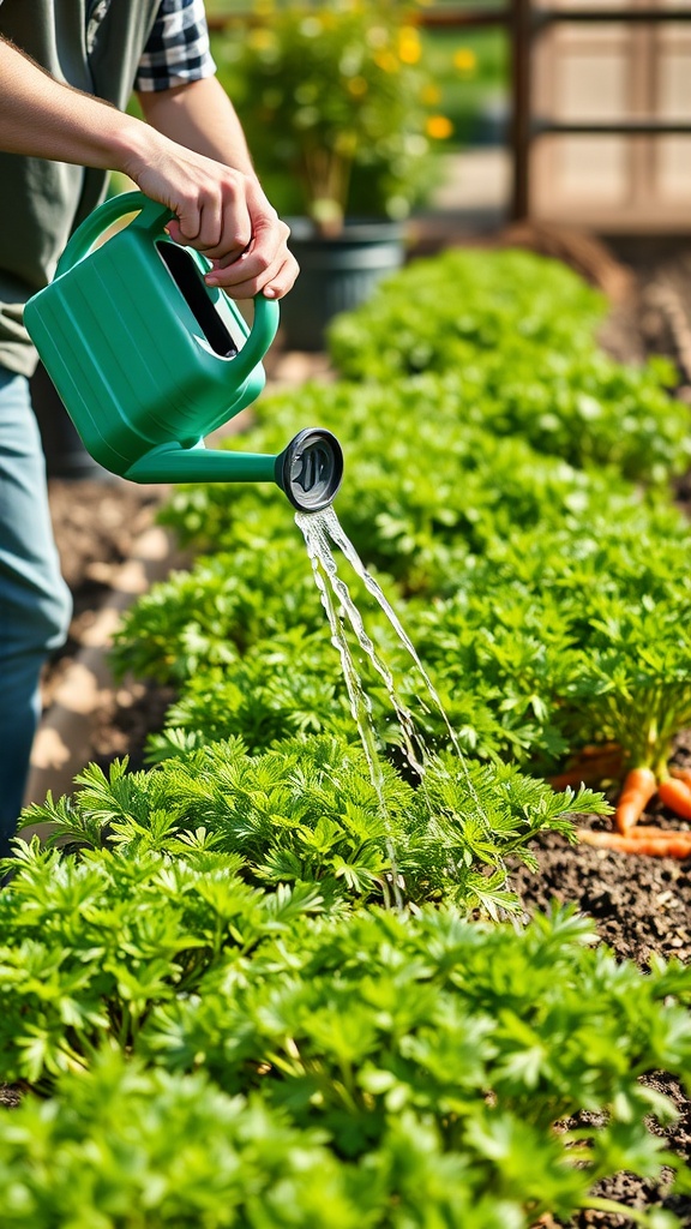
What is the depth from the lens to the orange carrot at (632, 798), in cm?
276.0
